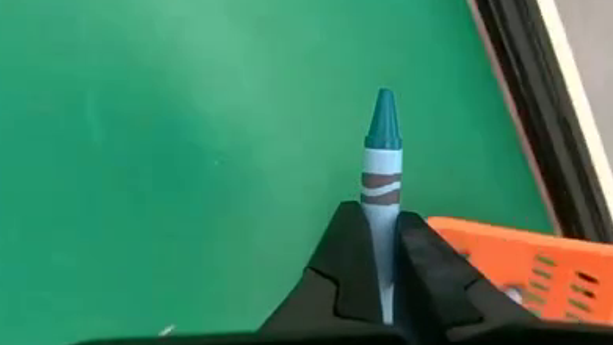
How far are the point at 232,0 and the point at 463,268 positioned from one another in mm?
212

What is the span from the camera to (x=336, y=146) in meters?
0.27

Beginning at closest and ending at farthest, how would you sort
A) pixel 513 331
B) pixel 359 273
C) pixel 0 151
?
pixel 513 331, pixel 359 273, pixel 0 151

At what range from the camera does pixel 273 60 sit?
26.0 centimetres

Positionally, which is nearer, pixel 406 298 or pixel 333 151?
pixel 406 298

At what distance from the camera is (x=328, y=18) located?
0.27 metres

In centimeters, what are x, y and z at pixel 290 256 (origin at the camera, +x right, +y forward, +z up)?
(-0.8, 27.0, -4.4)

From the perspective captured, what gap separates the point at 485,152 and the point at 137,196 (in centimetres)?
19.4

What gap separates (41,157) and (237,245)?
0.10 meters

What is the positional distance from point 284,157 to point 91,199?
0.309 feet

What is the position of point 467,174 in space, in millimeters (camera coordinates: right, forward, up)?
(95, 293, -1)

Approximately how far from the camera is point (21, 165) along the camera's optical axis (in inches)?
9.27

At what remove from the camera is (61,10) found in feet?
0.77

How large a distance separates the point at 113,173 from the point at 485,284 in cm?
21.0

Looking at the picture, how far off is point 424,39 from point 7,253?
0.765 feet

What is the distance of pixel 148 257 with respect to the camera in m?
0.25

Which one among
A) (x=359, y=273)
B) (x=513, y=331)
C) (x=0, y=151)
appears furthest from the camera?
(x=0, y=151)

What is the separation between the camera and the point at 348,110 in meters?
0.27

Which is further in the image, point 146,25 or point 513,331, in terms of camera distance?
point 146,25

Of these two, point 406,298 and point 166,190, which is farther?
point 166,190

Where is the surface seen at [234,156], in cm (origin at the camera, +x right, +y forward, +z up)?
(-3.6, 25.9, 0.9)

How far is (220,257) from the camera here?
0.26m

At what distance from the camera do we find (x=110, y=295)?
248mm
